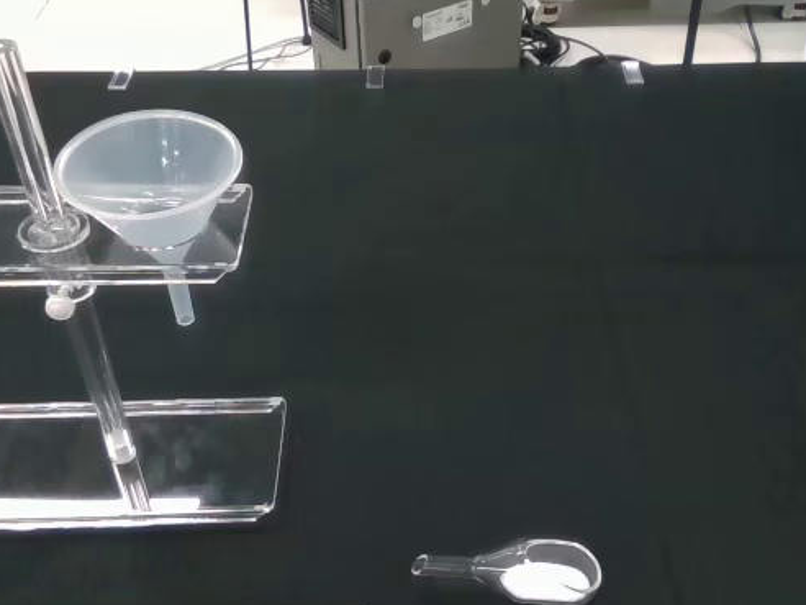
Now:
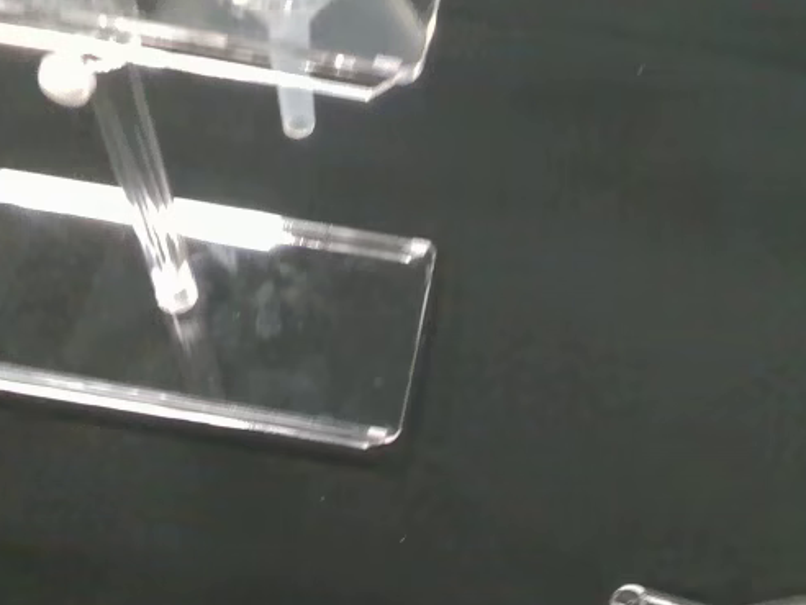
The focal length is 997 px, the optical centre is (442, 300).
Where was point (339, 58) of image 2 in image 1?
[198, 266]
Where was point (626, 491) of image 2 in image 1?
[419, 514]
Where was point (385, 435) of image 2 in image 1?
[264, 508]
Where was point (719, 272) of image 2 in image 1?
[468, 386]
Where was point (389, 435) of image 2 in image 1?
[266, 508]
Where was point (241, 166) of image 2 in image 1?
[156, 376]
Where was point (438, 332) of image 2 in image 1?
[293, 448]
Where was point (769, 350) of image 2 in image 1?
[501, 423]
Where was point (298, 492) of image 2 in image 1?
[213, 551]
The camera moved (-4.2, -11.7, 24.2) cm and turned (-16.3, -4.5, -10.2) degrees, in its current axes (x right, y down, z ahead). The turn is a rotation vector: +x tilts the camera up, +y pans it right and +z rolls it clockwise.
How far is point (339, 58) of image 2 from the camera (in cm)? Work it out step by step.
Same point in image 1: (198, 266)
Lens distortion: small
With the camera's turn undone = (198, 266) rotated by (16.3, 4.5, 10.2) degrees = (304, -63)
Disparity in y = -63 - 58 = -121 px
Pixels from centre = -63 - 300 = -363 px
Depth = (focal length * move down - pixels from centre * move ahead) / disparity = (997 * (-11.7) - (-363) * 24.2) / (-121) = (-11664.9 - (-8784.6)) / (-121) = -2880.3 / (-121) = 23.8 cm
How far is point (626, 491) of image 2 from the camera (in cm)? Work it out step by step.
Same point in image 1: (419, 514)
Lens distortion: small
With the camera's turn undone = (419, 514) rotated by (16.3, 4.5, 10.2) degrees = (485, 228)
Disparity in y = 228 - 491 = -263 px
Pixels from centre = 228 - 300 = -72 px
Depth = (focal length * move down - pixels from centre * move ahead) / disparity = (997 * (-11.7) - (-72) * 24.2) / (-263) = (-11664.9 - (-1742.4)) / (-263) = -9922.5 / (-263) = 37.7 cm
